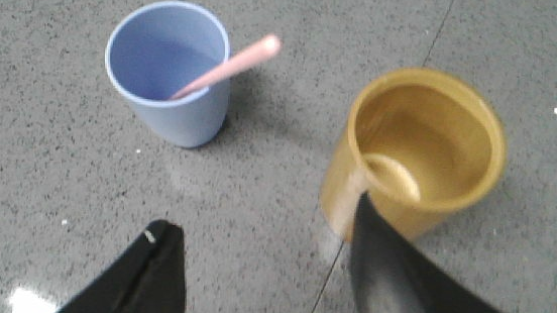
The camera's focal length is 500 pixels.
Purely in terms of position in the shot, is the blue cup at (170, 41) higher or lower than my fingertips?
higher
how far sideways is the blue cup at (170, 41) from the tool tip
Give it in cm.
left by 6.6 cm
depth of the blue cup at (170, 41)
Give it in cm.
35.9 cm
